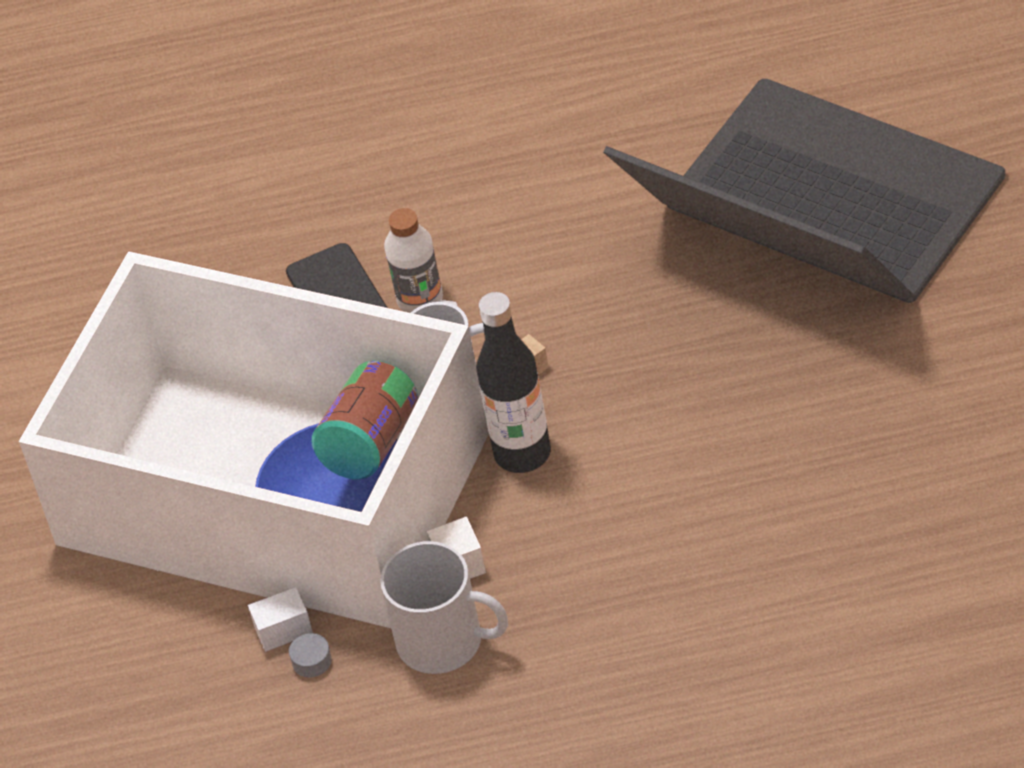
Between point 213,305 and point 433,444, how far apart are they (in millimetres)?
303

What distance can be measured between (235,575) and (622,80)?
2.567ft

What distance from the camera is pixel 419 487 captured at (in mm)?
3694

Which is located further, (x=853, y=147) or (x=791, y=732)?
(x=853, y=147)

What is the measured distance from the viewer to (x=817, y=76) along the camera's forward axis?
4126 millimetres

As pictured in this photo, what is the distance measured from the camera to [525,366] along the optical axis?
12.178 ft

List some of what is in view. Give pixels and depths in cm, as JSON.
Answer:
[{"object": "mug", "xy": [435, 607], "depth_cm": 359.3}, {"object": "laptop", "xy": [829, 188], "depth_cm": 400.1}]

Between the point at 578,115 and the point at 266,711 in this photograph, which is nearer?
the point at 266,711

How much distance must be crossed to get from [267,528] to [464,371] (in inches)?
10.34

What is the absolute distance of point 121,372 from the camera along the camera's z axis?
3865 mm

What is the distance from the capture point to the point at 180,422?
391.3 centimetres

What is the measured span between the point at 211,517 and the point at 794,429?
606 millimetres

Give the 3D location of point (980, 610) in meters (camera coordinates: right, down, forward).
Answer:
(0.457, 0.221, 3.639)

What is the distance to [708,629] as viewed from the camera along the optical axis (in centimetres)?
366.4

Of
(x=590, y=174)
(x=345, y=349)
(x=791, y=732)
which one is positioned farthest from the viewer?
(x=590, y=174)

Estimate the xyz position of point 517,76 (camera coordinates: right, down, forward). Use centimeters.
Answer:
(0.6, -34.5, 418.2)

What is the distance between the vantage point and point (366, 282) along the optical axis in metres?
4.000

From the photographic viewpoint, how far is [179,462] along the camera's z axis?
152.70 inches
